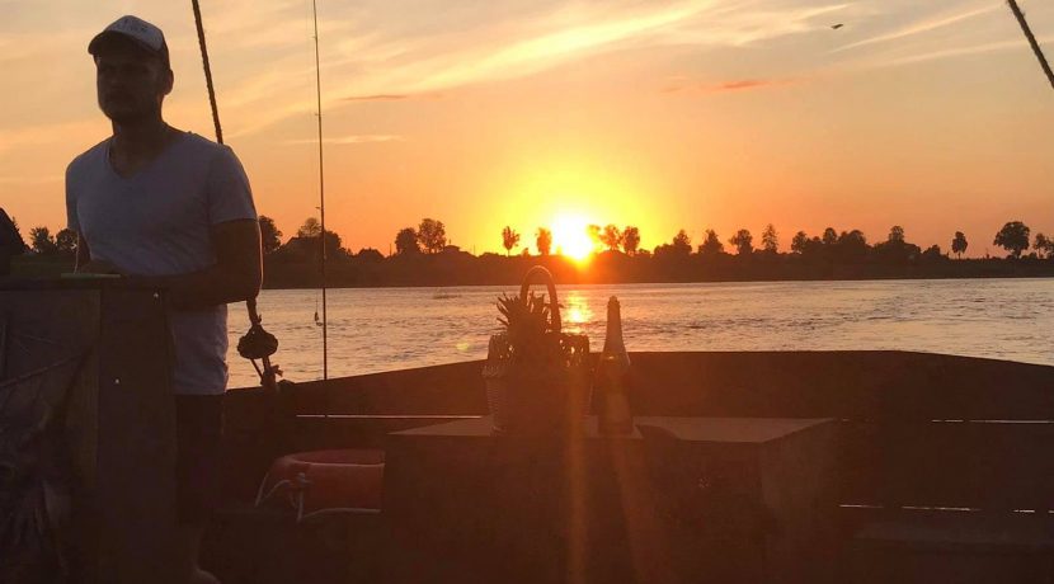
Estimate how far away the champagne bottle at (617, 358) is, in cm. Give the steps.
Edge pixels: (610, 296), (618, 436)
Physical span ~ 37.7 cm
Span in pixels = sqrt((618 - 610)**2 + (436 - 296)**2) = 140 px
Focal length ~ 1350 px
Distance from the camera = focal length * physical span / span in pixels = 1350 * 37.7 / 140 = 363.5 cm
